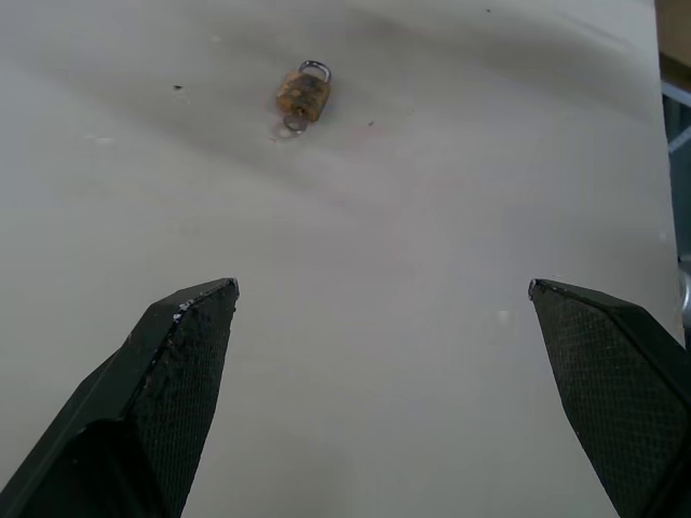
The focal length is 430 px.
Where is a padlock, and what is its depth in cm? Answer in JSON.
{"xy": [302, 95], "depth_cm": 21.4}
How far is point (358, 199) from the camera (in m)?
0.20
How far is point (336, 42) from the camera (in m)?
0.26
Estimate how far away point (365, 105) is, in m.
0.23
